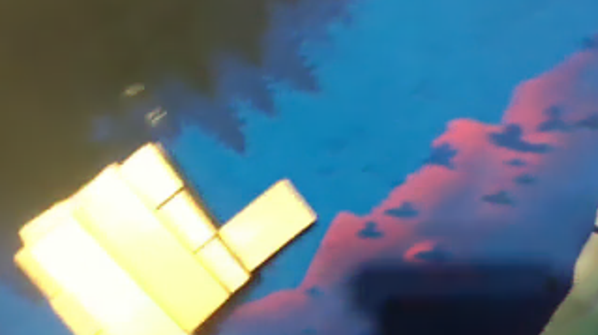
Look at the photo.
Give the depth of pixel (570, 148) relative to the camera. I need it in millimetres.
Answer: Roughly 454 mm
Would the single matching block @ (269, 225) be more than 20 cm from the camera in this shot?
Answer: Yes
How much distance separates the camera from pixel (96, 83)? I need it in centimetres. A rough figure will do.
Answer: Roughly 43 cm
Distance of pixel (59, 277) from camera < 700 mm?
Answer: Yes
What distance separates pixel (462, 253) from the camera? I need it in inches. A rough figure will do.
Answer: Roughly 18 in
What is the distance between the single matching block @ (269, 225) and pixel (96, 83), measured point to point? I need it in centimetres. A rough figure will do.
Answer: Roughly 12 cm
